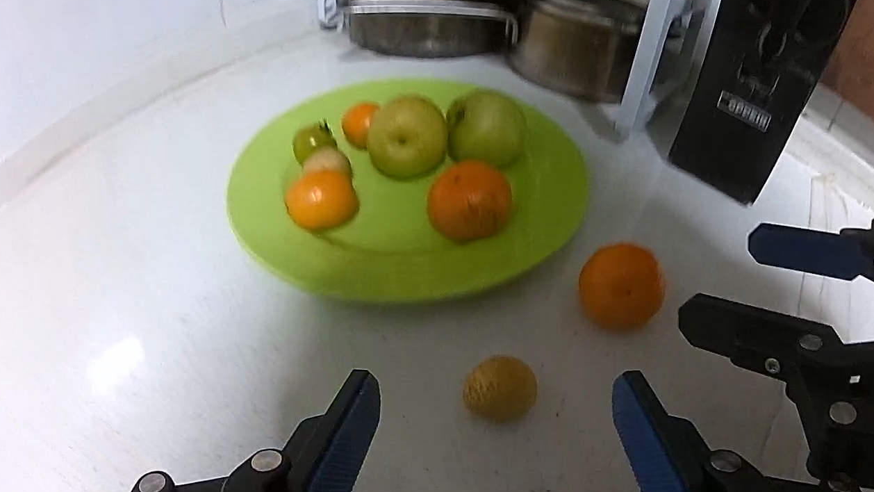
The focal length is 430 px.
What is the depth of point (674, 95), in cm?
41.5
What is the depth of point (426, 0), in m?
0.33
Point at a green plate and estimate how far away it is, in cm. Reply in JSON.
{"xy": [536, 240], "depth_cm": 21.5}
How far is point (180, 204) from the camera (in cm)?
22.5
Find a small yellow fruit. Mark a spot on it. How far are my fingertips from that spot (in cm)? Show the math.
Where the fingertips would meet: pixel (495, 377), depth ~ 13.1 cm
Small yellow fruit: pixel (499, 390), depth ~ 15.5 cm
Forward = object depth - fingertip depth = 15.5 - 13.1 = 2.4 cm
Right of the fingertips ~ 0.2 cm
Down from the fingertips ~ 1.1 cm
Straight-line distance = sqrt(forward**2 + right**2 + down**2) = sqrt(2.4**2 + 0.2**2 + 1.1**2) = 2.6 cm
